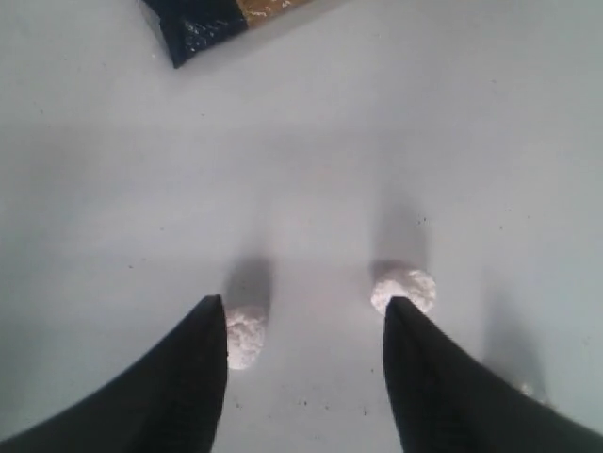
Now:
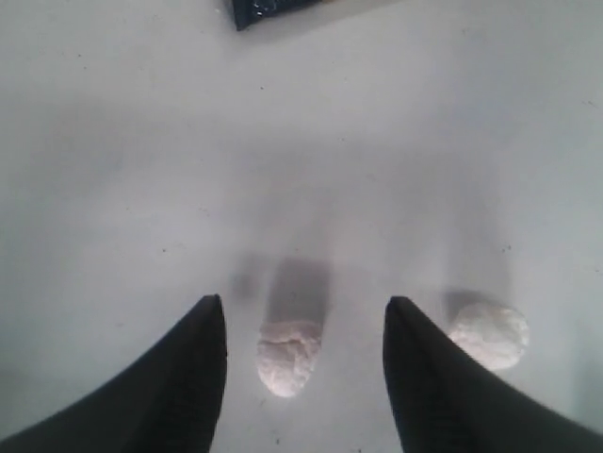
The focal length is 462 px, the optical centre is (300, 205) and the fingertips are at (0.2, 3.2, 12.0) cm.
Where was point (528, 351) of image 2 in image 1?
[436, 303]
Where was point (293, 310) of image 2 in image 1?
[242, 298]
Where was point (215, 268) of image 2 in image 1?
[176, 273]
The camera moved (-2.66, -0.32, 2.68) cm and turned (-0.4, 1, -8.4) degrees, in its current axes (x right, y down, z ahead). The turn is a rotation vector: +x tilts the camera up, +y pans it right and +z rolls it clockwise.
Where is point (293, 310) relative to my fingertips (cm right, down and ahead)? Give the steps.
Match in image 1: (242, 298)
Lens distortion: small
Without the rotation = (242, 298) rotated by (0.4, -1, 8.4) degrees = (221, 285)
Shift in x = 221 - 293 = -72 px
Pixels from centre = 221 - 300 = -79 px
Depth = (focal length * move right - pixels from centre * move ahead) / shift = (462 * (-2.66) - (-79) * 2.68) / (-72) = (-1228.92 - (-211.72)) / (-72) = -1017.2 / (-72) = 14.1 cm
Right of the camera = (x - centre x) * depth / focal length = (293 - 300) * 14.1 / 462 = -0.2 cm
Down from the camera = (y - centre y) * depth / focal length = (310 - 205) * 14.1 / 462 = 3.2 cm
From the fingertips = (right, down, depth) - fingertips = (-0.2, 3.2, 14.1) - (0.2, 3.2, 12.0) = (-0.4, 0.0, 2.1) cm
Would closing now pinch that exact spot? no
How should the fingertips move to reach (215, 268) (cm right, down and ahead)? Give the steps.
Match in image 1: (176, 273)
Lens distortion: small
Without the rotation = (176, 273) rotated by (0.4, -1, 8.4) degrees = (159, 251)
Shift in x = 159 - 215 = -56 px
Pixels from centre = 159 - 300 = -141 px
Depth = (focal length * move right - pixels from centre * move ahead) / shift = (462 * (-2.66) - (-141) * 2.68) / (-56) = (-1228.92 - (-377.88)) / (-56) = -851.04 / (-56) = 15.2 cm
Right of the camera = (x - centre x) * depth / focal length = (215 - 300) * 15.2 / 462 = -2.8 cm
Down from the camera = (y - centre y) * depth / focal length = (268 - 205) * 15.2 / 462 = 2.1 cm
From the fingertips = (right, down, depth) - fingertips = (-2.8, 2.1, 15.2) - (0.2, 3.2, 12.0) = (-3.0, -1.1, 3.2) cm
Would closing now pinch that exact spot? no
